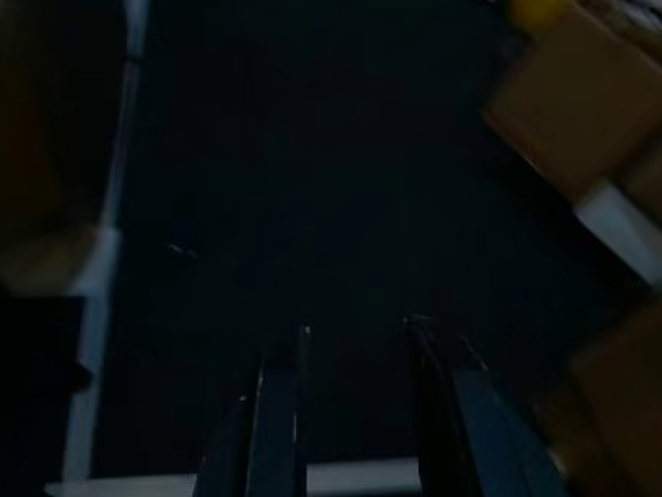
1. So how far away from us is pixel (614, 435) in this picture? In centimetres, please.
65.8
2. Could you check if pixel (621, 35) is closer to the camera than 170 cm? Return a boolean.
true
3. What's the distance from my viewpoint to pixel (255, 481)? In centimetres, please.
6.9
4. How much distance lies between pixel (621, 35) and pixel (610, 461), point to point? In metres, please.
0.613
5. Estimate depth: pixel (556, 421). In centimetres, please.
78.6
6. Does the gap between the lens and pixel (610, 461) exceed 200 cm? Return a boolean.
false
